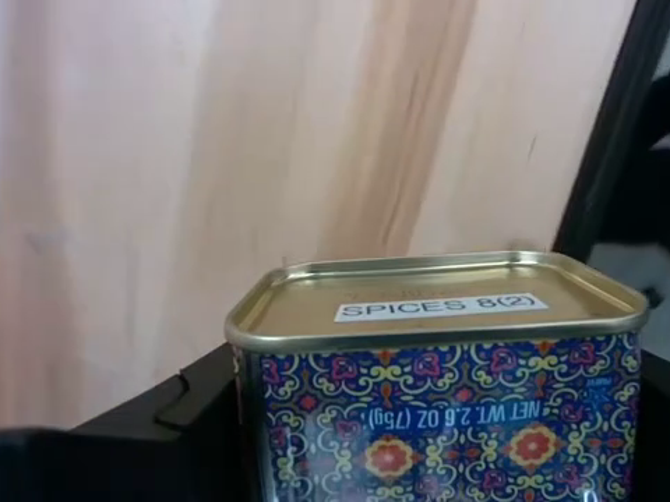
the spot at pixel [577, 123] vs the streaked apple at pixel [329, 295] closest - Not found.
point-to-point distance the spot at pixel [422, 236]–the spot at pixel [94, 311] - 11 cm.
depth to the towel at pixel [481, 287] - Not in this picture.
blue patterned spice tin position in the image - [441, 384]
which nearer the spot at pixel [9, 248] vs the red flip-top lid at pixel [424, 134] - Not visible.
